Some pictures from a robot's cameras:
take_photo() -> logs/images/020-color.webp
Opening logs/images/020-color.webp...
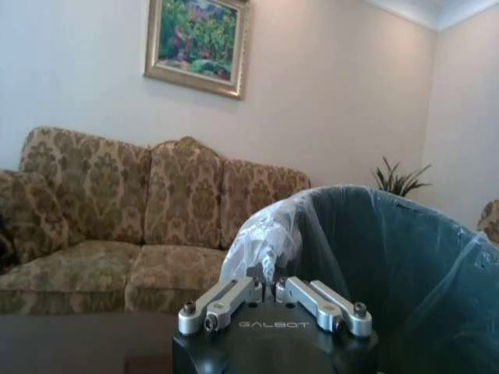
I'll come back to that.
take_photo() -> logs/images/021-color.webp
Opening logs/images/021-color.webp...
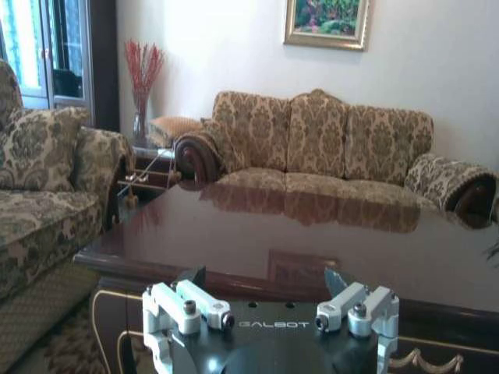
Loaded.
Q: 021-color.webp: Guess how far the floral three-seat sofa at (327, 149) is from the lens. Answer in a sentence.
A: I'd say 2.38 m.
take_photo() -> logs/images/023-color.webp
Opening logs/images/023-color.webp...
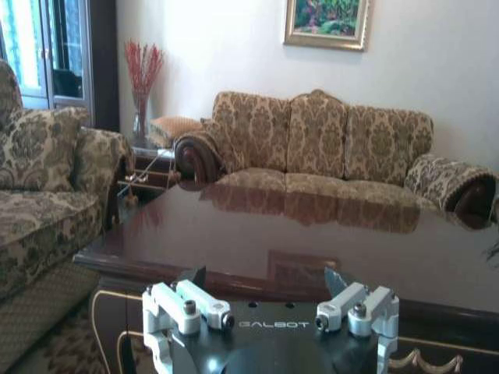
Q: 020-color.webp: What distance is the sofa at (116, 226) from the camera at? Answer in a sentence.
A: It's roughly 1.69 m from the lens.
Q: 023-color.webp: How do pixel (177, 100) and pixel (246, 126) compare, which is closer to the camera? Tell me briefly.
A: Should be pixel (246, 126).
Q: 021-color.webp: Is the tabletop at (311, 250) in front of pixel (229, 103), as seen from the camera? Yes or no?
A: yes
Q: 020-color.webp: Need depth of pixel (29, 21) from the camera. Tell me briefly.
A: About 1.81 m.
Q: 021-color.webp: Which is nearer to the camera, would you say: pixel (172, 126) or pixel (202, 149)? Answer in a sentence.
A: Pixel (202, 149) is nearer the lens.
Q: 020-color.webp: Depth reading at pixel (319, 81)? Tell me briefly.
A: About 2.49 m.
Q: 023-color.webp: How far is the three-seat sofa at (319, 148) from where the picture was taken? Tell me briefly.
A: Roughly 2.38 m from the viewpoint.
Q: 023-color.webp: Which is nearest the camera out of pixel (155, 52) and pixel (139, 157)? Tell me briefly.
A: pixel (139, 157)
